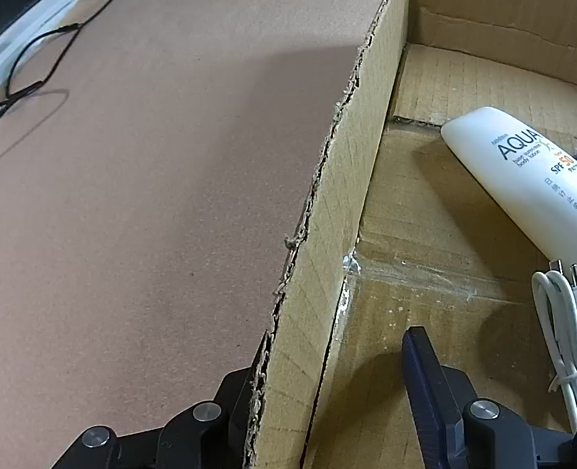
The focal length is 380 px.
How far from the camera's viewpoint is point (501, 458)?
0.055 metres

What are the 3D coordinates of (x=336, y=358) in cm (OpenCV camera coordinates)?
(1.5, 4.2, 12.4)

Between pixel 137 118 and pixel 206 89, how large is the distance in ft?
0.148

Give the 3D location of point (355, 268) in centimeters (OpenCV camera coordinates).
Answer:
(2.5, 1.3, 14.0)

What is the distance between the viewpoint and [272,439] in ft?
0.240

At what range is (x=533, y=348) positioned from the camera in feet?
0.372

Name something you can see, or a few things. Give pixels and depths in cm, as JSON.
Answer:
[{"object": "sunscreen tube", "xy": [558, 213], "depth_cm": 11.5}]

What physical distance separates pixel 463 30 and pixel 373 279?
0.169 m

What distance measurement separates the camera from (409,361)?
10.2 cm

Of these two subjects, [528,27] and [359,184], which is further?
[528,27]

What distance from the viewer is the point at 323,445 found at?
0.111 metres

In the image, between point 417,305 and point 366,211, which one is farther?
point 366,211

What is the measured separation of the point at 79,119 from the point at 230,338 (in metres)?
0.186

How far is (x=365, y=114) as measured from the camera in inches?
5.02

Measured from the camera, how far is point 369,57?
0.121m

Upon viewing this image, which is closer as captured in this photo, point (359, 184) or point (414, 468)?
point (414, 468)

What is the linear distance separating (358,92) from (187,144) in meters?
0.109

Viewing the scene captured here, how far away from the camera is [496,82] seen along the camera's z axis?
184 mm
